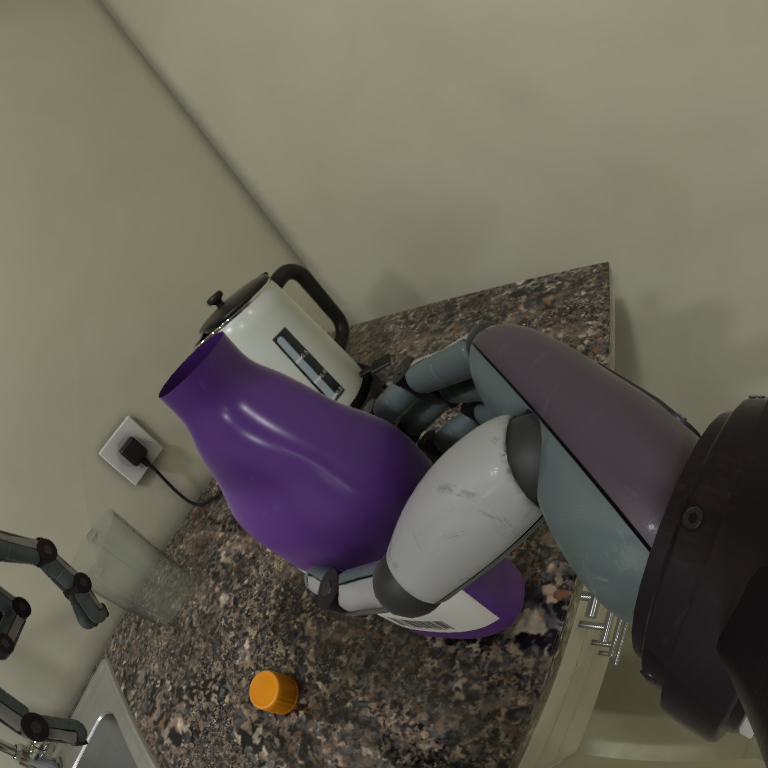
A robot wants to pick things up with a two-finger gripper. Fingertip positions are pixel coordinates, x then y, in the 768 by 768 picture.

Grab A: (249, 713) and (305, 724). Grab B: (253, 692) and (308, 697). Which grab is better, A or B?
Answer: B

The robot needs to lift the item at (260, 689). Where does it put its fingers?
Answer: [[271, 723], [287, 664]]

